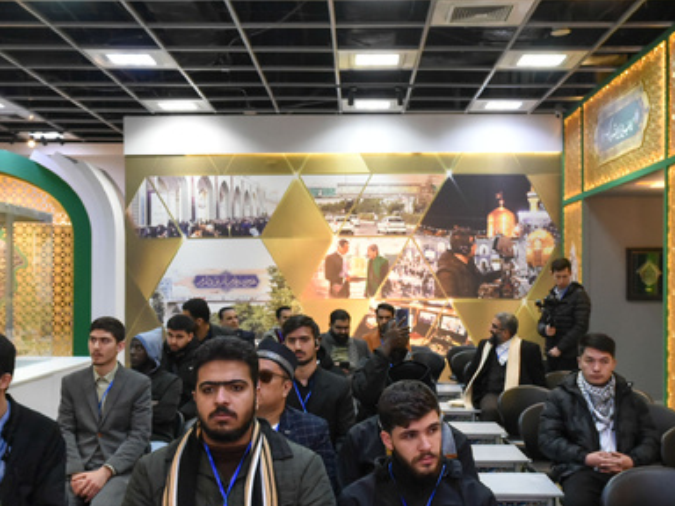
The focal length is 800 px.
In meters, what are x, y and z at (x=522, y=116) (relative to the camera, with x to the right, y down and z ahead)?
(2.66, -1.94, 11.42)

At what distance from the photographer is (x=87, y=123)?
498 inches

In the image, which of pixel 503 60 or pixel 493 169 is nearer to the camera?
pixel 503 60

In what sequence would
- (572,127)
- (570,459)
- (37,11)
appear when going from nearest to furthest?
(570,459), (37,11), (572,127)

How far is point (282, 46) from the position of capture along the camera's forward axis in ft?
27.1

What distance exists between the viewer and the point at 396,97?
1043 cm

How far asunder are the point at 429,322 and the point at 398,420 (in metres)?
8.94

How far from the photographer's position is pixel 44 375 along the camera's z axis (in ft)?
25.2

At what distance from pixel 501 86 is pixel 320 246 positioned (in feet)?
11.4

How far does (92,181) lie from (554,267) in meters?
7.57

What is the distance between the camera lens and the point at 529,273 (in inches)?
446

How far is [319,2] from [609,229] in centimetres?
510

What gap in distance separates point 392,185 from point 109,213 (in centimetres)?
432

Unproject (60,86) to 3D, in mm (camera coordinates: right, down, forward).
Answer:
(-3356, -2014, 10170)

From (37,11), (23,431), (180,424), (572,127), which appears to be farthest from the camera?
(572,127)

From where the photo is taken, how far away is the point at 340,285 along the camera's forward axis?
1156 centimetres

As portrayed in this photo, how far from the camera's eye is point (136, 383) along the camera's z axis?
468 cm

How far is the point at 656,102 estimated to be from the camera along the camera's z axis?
765cm

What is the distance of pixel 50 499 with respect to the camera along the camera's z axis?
336cm

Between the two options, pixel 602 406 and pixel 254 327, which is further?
pixel 254 327

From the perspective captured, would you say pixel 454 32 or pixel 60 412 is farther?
pixel 454 32

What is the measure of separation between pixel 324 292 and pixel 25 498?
27.2ft

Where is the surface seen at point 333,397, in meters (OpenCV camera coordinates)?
(-0.02, 0.82, 4.51)
